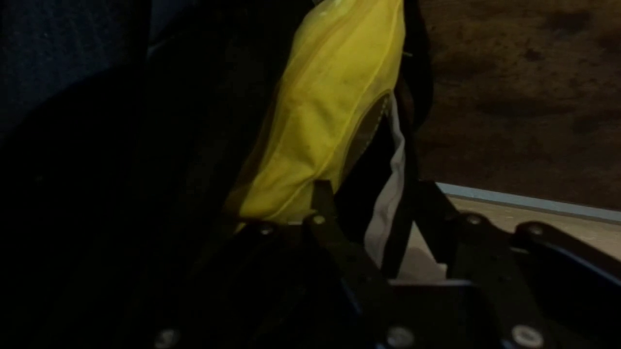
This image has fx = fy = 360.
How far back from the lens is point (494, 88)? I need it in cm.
approximately 22.9cm
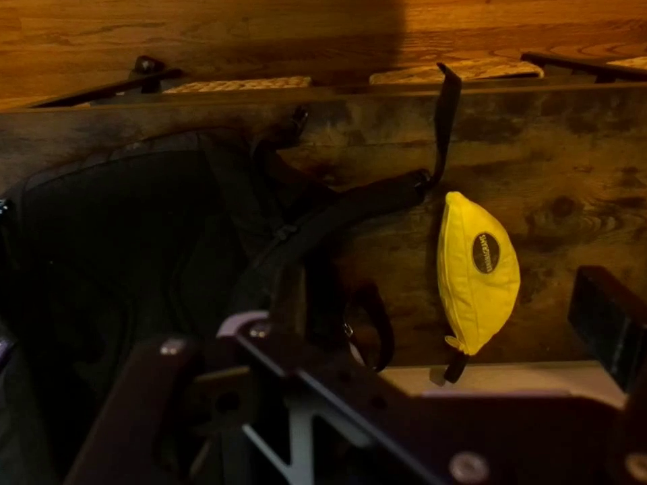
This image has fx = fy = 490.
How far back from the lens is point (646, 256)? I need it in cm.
approximately 57.5cm
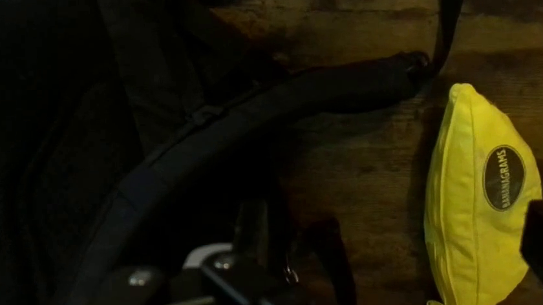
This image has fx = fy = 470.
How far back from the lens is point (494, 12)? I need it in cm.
approximately 35.2cm
